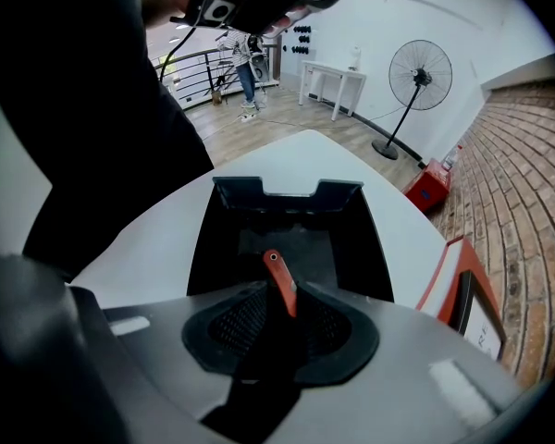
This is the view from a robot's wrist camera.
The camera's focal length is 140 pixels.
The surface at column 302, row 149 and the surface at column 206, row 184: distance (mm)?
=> 155 mm
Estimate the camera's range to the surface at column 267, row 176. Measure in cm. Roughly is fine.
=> 18 cm
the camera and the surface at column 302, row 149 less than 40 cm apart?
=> Yep
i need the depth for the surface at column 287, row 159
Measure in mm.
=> 193 mm
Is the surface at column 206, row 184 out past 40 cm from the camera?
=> Nope
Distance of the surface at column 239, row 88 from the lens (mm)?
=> 2273 mm
